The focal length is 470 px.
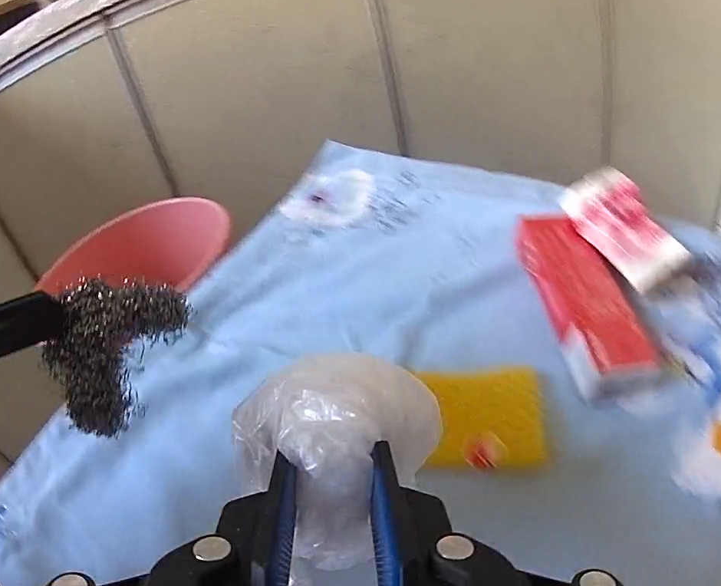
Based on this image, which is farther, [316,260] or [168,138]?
[168,138]

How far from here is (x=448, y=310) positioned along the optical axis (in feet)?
0.961

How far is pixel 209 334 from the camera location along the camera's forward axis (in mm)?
315

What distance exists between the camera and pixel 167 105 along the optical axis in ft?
2.216

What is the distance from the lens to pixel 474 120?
29.64 inches

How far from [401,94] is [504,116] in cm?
18.4

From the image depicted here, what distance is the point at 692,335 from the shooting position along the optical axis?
0.784 ft

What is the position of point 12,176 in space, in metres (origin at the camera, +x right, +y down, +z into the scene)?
(-0.637, -0.236, 0.685)

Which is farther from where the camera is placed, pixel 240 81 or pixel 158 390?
pixel 240 81

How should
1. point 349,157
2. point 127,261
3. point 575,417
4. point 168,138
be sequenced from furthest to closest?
point 168,138
point 127,261
point 349,157
point 575,417

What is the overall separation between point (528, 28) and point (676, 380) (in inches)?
25.76

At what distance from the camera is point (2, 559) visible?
186mm

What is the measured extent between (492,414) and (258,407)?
13.1cm

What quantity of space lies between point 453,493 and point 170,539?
0.142 metres

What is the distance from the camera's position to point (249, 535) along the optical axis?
3.26 inches

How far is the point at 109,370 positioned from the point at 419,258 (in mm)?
231

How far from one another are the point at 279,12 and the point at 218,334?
540 millimetres

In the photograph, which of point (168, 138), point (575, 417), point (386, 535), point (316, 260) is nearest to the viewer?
point (386, 535)

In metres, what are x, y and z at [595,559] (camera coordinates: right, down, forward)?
(0.104, 0.111, 0.162)

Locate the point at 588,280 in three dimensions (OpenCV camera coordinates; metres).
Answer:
(0.135, -0.010, 0.256)

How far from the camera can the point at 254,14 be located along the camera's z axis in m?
0.608

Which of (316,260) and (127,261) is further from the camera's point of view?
(127,261)

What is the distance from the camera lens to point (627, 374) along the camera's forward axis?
20.7 cm
